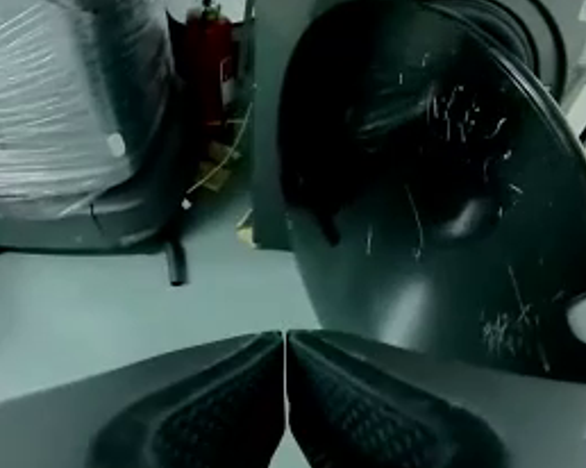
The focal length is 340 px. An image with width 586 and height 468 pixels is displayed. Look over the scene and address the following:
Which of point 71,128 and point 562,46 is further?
point 71,128

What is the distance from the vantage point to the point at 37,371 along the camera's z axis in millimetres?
653

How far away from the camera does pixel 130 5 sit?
1.634ft

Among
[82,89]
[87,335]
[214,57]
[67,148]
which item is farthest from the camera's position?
[214,57]

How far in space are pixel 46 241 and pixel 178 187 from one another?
364mm

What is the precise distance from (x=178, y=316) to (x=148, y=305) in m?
0.078

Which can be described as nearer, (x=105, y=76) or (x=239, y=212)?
(x=105, y=76)

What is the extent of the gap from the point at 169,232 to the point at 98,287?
228mm

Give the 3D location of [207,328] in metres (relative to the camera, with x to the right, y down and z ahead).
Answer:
(-0.194, 0.222, 0.782)

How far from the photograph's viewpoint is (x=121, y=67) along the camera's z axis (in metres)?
0.528

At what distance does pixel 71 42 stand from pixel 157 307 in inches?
23.72

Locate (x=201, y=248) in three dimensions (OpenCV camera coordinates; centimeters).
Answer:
(-23.9, 4.2, 87.8)

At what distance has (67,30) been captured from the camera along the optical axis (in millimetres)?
396

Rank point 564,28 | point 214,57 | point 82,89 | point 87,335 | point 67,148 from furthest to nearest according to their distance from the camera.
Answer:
point 214,57 > point 87,335 > point 67,148 > point 82,89 > point 564,28

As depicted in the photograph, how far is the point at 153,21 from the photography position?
62.6 centimetres

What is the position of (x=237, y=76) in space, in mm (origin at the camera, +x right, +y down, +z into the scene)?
(-177, -504, 1003)

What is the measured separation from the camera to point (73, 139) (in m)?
0.532

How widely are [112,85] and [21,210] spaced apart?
365 millimetres

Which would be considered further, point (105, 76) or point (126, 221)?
point (126, 221)

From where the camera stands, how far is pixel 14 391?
0.615 meters

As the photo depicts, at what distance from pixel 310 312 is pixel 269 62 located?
571mm

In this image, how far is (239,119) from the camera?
1088mm

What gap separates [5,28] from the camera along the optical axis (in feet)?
1.125
